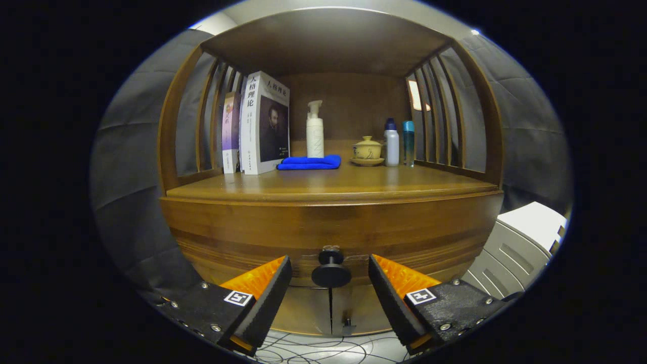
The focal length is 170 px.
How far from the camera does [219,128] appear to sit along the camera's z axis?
0.31 metres

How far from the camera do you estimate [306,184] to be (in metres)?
0.21

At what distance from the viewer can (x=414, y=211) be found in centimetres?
16.0

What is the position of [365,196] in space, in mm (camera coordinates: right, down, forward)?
(37, 10, 164)

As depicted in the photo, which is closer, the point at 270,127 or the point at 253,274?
the point at 253,274

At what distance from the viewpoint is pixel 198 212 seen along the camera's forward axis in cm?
16.8

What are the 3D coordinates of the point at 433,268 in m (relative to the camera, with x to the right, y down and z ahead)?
(0.155, 0.133, 0.178)

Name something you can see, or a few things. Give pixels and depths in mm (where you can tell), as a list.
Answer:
- black drawer knob [331, 273]
- closed drawer [242, 227]: 168 mm
- countertop [354, 184]: 201 mm

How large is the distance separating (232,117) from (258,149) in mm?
135

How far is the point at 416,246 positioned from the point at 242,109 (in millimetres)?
420

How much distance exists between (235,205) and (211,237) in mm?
80

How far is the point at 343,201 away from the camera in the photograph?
0.16 metres

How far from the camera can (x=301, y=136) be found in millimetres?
491

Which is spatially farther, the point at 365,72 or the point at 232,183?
the point at 365,72

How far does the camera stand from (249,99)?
0.879 feet

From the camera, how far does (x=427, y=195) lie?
161mm

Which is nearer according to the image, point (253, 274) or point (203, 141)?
point (253, 274)

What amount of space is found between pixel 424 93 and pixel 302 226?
48.6 centimetres
